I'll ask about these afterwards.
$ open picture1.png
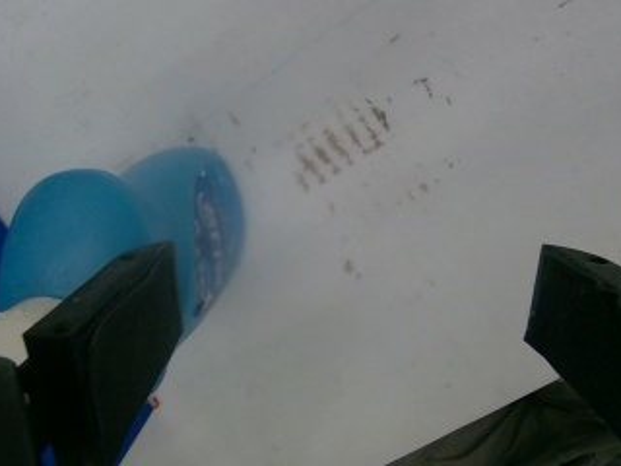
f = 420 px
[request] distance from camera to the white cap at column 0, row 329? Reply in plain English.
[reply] About 91 millimetres.
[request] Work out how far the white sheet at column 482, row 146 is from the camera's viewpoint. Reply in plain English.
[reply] Maybe 277 millimetres.
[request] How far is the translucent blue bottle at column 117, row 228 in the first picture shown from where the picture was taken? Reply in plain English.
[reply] About 127 millimetres from the camera.
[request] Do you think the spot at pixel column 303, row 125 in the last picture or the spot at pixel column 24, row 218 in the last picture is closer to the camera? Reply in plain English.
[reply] Pretty sure it's the spot at pixel column 24, row 218 in the last picture.
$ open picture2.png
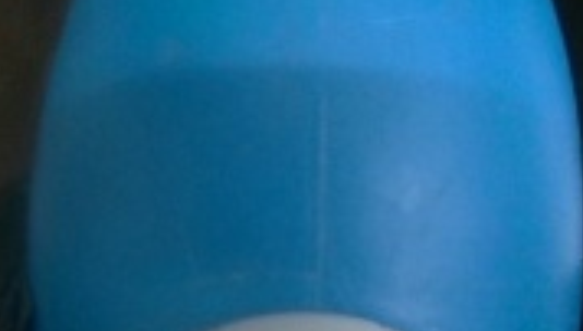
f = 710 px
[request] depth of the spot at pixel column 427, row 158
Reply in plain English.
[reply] About 69 millimetres from the camera.
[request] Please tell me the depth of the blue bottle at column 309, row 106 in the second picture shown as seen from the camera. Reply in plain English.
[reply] Looks like 67 millimetres.
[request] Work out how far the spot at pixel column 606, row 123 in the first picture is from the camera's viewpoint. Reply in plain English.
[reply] The camera is 272 millimetres from the spot at pixel column 606, row 123 in the first picture.
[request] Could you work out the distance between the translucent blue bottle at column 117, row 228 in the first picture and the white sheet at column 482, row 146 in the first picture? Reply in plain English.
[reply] I get 234 millimetres.
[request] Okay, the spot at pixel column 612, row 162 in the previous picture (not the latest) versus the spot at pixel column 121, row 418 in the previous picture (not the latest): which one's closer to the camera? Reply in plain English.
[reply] The spot at pixel column 121, row 418 in the previous picture (not the latest) sits closer.
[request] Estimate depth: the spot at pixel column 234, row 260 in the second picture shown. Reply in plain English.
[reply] Close to 67 millimetres.
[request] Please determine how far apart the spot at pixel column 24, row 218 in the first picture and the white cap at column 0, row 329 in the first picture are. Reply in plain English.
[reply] They're about 55 millimetres apart.
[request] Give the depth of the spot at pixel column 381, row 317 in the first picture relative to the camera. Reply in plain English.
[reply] Approximately 308 millimetres.
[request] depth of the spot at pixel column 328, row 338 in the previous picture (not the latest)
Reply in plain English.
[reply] Depth: 313 millimetres.
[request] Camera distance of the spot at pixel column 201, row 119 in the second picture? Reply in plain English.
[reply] About 68 millimetres from the camera.
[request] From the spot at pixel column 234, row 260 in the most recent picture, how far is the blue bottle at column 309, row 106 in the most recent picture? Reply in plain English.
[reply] Around 16 millimetres.
